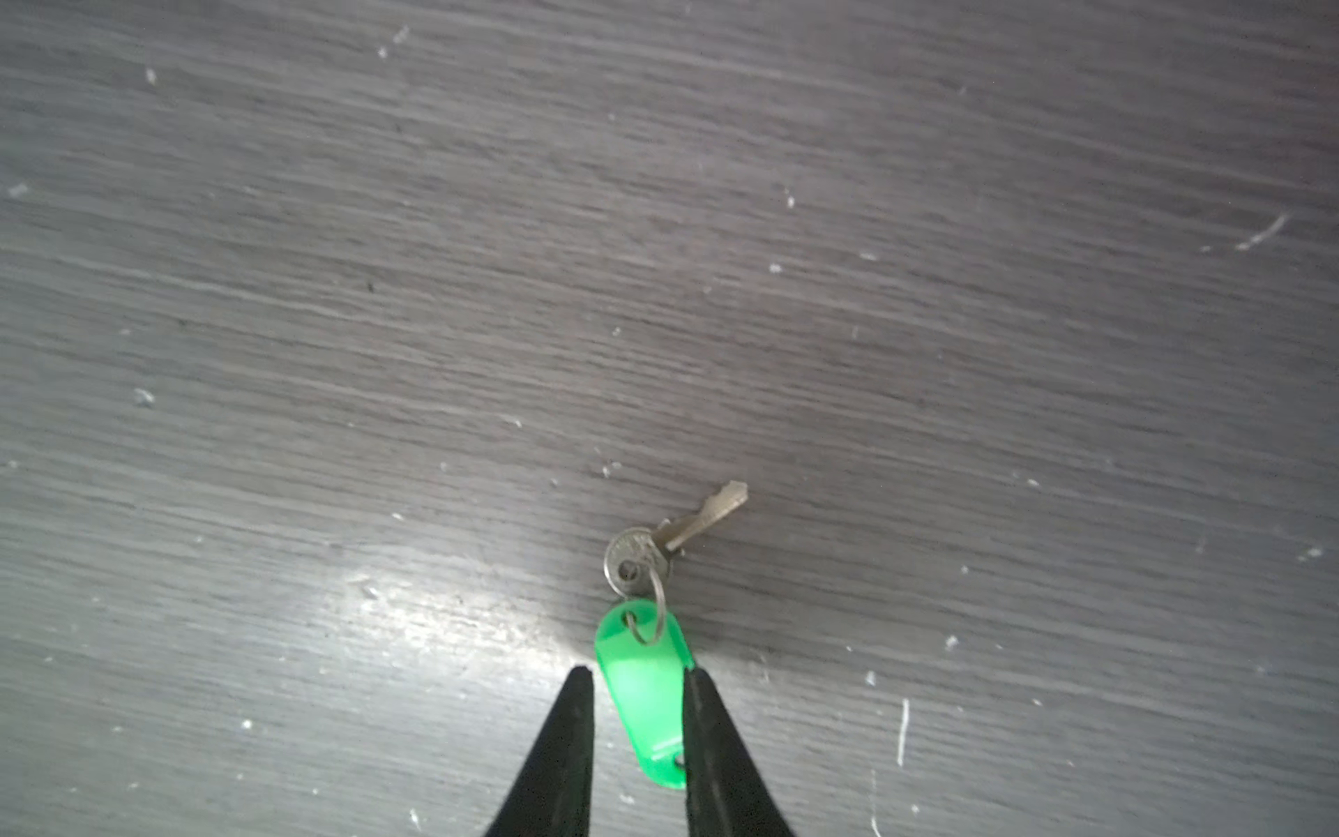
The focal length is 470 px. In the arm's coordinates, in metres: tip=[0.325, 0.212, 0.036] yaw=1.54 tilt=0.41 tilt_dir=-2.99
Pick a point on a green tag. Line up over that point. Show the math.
Green tag: at (644, 669)
Spot straight below the gripper: (638, 657)
Gap right in the picture ≈ 0.001 m
Gap up in the picture ≈ -0.003 m
Picture right, in the arm's axes = (cos(yaw), sin(yaw)) = (cos(1.54), sin(1.54)) = (0.031, 1.000)
Picture up, in the arm's axes = (-sin(yaw), cos(yaw)) = (-1.000, 0.031)
Move = gap right × picture right + gap up × picture up = 0.001 × (0.031, 1.000) + (-0.003) × (-1.000, 0.031) = (0.003, 0.001) m
Goal = tip + move = (0.325, 0.212) + (0.003, 0.001) = (0.328, 0.213) m
Length of the move = √(0.003² + 0.001²) = 0.003 m
Lined up before the move (within 0.02 m)? 0.003 < 0.02, so yes
